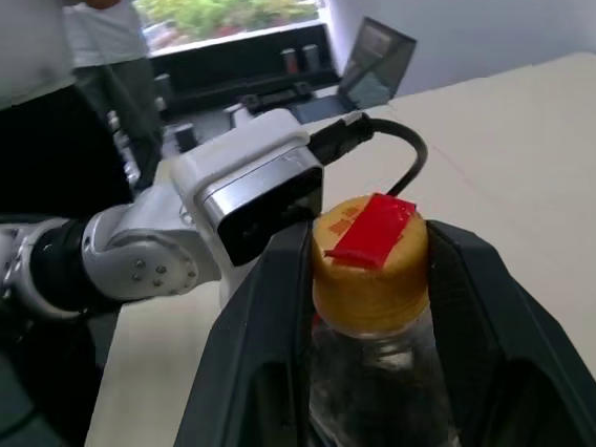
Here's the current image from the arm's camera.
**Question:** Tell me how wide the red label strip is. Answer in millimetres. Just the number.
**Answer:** 11

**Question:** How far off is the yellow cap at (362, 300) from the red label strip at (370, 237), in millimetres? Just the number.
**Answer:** 14

